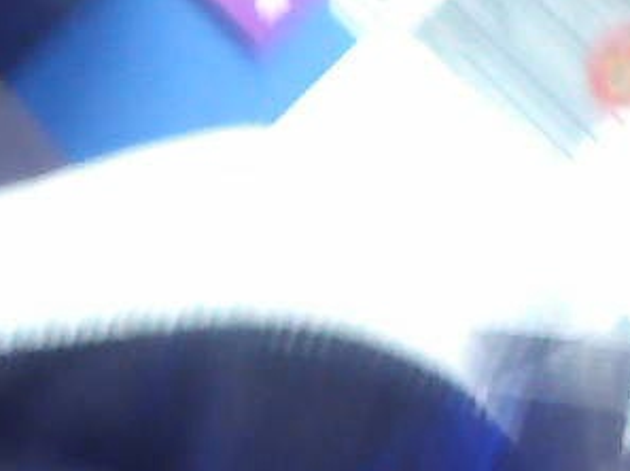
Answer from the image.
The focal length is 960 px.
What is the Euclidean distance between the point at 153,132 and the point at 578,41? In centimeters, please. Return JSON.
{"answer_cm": 108.2}
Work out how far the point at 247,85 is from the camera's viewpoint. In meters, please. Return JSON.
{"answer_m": 0.844}
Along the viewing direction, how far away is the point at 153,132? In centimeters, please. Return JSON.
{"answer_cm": 84.2}
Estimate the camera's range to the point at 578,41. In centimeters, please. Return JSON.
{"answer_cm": 171.7}
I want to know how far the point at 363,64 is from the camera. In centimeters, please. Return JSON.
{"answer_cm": 87.3}
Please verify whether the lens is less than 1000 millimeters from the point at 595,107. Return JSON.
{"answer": false}
